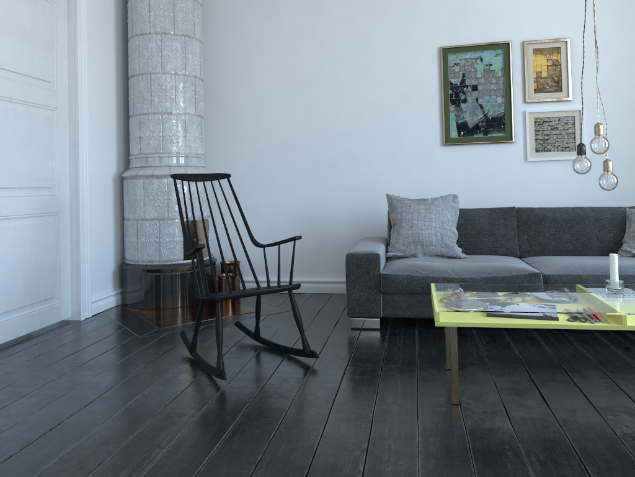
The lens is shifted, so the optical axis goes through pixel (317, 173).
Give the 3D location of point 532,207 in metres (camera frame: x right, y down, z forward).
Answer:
(1.72, 0.27, 4.35)

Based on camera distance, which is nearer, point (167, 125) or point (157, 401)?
point (157, 401)

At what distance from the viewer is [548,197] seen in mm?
4335

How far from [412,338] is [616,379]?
1082mm

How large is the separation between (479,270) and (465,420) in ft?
4.59

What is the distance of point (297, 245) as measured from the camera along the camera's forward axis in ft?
15.4

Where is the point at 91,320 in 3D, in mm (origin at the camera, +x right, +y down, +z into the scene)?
(-1593, 1038, 3849)

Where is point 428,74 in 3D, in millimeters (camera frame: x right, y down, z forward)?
(916, -819, 4520)

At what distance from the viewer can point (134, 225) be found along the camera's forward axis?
4253 millimetres

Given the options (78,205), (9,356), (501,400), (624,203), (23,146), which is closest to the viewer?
(501,400)

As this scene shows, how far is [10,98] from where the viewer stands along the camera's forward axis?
335 cm

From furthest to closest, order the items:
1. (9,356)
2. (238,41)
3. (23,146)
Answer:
(238,41)
(23,146)
(9,356)

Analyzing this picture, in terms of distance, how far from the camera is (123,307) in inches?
168

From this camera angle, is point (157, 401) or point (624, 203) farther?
point (624, 203)

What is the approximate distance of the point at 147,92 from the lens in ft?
14.1

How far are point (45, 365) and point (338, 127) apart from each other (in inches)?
109

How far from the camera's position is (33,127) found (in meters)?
3.54

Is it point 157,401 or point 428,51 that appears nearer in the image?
point 157,401

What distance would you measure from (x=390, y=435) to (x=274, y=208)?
9.51 feet

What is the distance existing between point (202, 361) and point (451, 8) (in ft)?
11.0

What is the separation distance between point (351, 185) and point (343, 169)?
15 centimetres

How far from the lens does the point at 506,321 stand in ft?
7.09

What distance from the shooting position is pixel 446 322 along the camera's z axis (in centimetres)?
217
